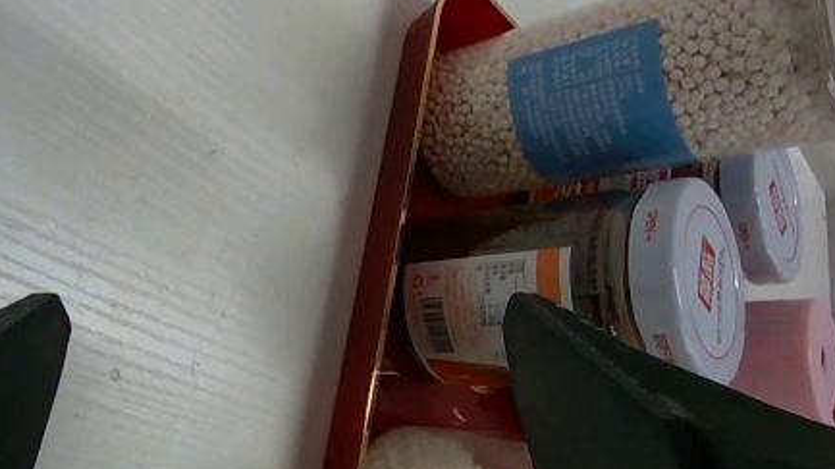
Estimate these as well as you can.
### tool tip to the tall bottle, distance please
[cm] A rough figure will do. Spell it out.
fourteen centimetres

